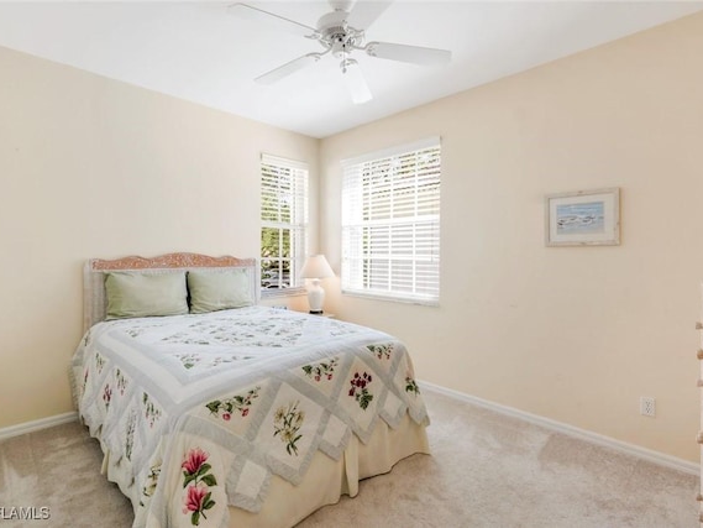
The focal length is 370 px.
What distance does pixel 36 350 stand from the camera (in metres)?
2.68

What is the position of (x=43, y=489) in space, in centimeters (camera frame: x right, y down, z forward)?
(-159, 116, 194)

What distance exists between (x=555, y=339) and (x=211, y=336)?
2.34 metres

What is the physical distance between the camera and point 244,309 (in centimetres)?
330

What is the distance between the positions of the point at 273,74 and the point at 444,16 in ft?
3.50

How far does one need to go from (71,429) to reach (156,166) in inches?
83.2

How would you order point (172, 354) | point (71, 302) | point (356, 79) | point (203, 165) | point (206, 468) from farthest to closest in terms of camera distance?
point (203, 165), point (71, 302), point (356, 79), point (172, 354), point (206, 468)

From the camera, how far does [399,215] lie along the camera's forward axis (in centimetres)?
369

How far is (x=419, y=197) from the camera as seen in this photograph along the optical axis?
11.5 feet

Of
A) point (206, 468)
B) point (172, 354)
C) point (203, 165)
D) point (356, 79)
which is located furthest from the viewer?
point (203, 165)

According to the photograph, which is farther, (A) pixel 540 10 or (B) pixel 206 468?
(A) pixel 540 10

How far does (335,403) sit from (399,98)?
8.76 feet

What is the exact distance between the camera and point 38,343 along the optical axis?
106 inches

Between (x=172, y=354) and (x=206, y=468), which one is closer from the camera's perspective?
(x=206, y=468)

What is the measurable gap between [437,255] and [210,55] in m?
2.37

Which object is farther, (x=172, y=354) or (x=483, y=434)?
(x=483, y=434)

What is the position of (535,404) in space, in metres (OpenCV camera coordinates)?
(1.37, 1.04, 2.70)

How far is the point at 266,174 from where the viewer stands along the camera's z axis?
13.3 feet

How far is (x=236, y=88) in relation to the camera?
10.3 feet

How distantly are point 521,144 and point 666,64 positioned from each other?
35.2 inches

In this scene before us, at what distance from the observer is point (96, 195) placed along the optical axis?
293 centimetres

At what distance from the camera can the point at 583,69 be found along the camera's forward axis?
247cm

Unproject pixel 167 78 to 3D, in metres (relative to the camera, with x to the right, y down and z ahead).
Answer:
(-1.46, -1.48, 2.97)
